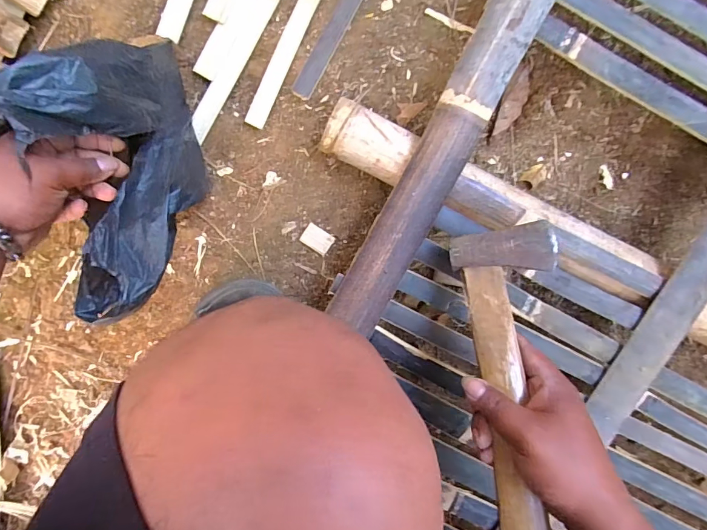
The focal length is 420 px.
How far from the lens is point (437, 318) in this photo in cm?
51.8

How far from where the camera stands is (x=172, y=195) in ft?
1.228

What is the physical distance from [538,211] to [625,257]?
0.101 m

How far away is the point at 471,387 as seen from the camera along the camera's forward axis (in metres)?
0.361

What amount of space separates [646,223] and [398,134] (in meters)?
0.313

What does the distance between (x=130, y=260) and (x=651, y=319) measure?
0.516 meters

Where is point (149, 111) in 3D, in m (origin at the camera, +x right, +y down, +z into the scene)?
(-0.195, -0.145, 0.374)

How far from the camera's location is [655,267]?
1.541ft

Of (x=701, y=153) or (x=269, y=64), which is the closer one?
(x=269, y=64)

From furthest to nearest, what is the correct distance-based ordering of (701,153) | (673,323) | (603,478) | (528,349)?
(701,153), (673,323), (528,349), (603,478)

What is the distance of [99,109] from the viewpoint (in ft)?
1.059

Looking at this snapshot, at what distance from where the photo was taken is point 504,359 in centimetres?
37.4

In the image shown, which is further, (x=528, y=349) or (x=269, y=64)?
(x=269, y=64)

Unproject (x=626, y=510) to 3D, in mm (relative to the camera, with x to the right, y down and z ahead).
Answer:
(184, 168, 310)

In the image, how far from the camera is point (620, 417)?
0.476m

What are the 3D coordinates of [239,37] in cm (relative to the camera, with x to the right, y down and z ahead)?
(-12.9, -25.4, 44.9)

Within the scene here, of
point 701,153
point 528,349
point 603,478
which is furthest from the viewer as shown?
point 701,153

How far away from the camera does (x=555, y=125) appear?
50.5 cm

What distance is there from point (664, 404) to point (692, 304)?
0.370ft

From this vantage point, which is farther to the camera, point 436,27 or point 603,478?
point 436,27

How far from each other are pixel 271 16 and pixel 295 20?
0.027 meters

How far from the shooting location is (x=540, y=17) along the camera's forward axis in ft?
1.329

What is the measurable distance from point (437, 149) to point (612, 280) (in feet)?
0.754
